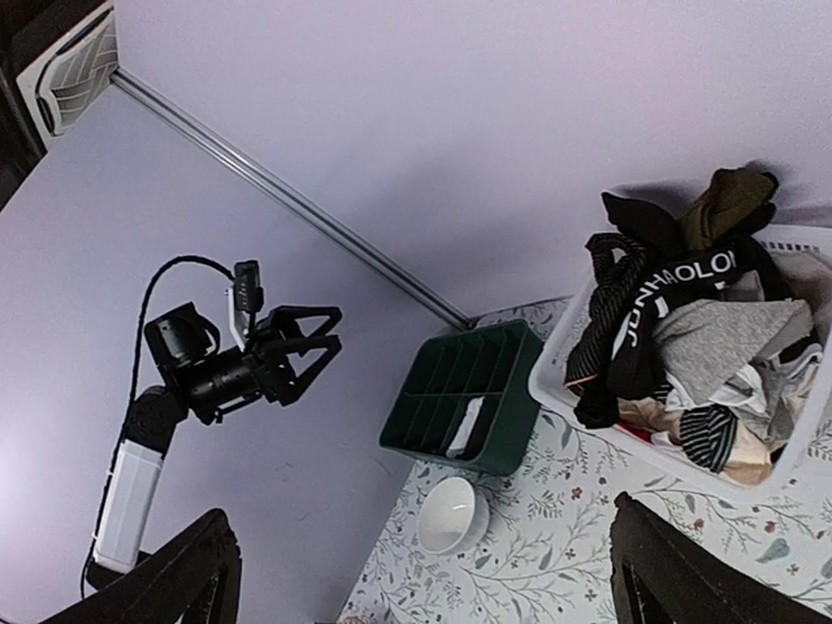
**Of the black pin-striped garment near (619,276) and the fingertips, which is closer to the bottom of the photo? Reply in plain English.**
The fingertips are closer to the bottom edge than the black pin-striped garment near (619,276).

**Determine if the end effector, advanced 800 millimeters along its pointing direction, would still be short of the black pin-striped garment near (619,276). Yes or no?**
No.

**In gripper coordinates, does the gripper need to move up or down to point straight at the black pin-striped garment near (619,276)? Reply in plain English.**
To aim directly at the black pin-striped garment near (619,276), the end effector must shift, in its own frame, down.

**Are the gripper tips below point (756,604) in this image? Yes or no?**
No.

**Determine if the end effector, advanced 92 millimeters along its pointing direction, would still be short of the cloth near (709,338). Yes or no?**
Yes.

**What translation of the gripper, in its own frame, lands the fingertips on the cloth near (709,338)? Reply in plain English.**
Using the gripper's own axes, the move from the fingertips to the cloth near (709,338) is 254 millimeters right, 76 millimeters down and 225 millimeters forward.

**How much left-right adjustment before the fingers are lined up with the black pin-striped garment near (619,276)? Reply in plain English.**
For the black pin-striped garment near (619,276): 211 millimeters right.

